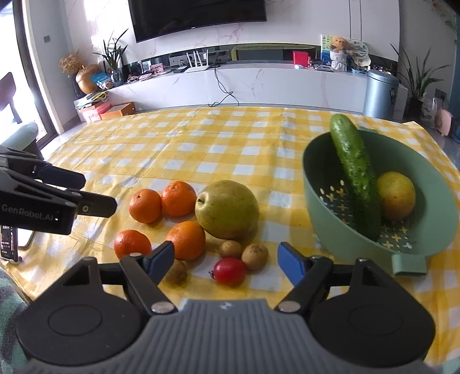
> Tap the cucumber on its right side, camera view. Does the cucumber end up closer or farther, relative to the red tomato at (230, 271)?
closer
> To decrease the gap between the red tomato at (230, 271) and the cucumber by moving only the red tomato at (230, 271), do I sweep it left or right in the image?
right
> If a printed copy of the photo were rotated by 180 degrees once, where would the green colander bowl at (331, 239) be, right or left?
left
